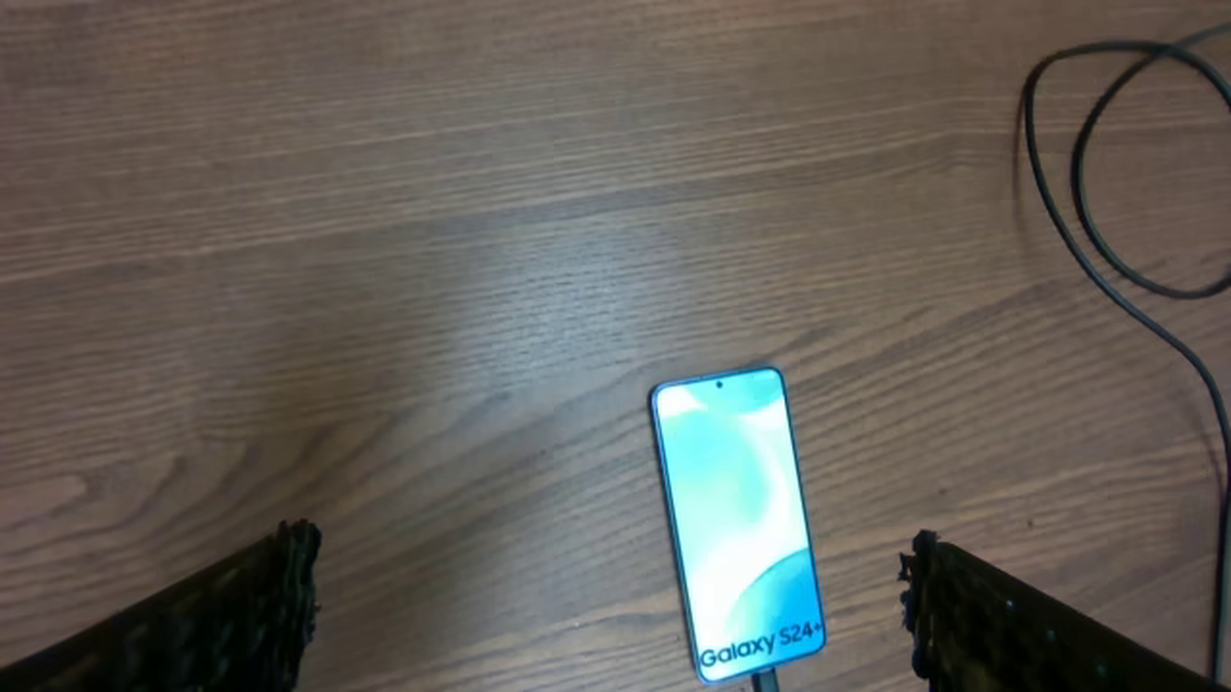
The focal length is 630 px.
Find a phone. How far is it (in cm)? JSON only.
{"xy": [751, 583], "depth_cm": 32.4}
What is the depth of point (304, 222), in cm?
29.1
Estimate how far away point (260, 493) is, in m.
0.281
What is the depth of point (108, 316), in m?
0.271
